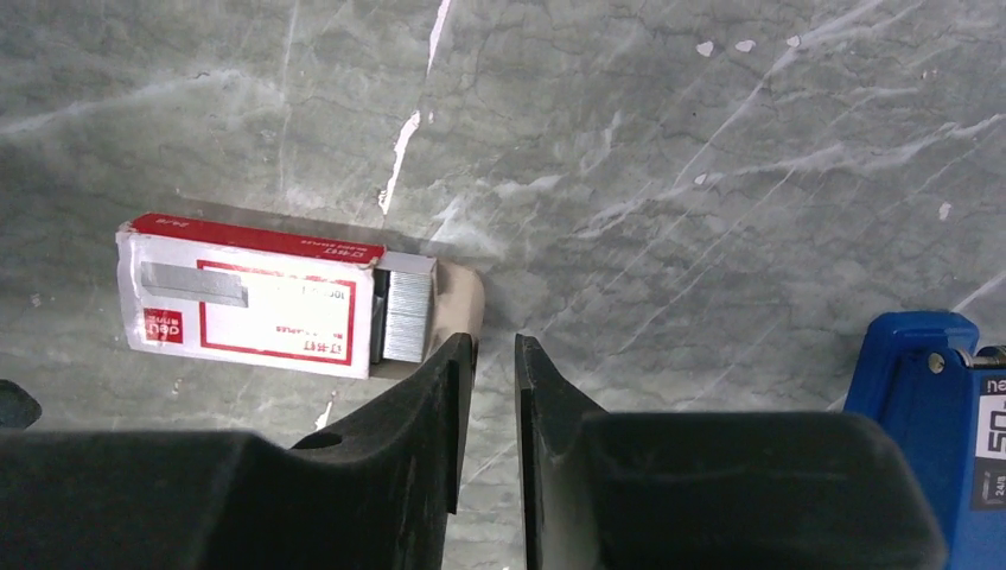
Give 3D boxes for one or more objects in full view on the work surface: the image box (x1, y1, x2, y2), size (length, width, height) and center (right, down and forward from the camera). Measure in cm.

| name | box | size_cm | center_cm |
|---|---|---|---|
| red white staple box | [116, 214, 386, 379] | [6.8, 3.8, 1.7] | [-7.1, 0.2, 15.2] |

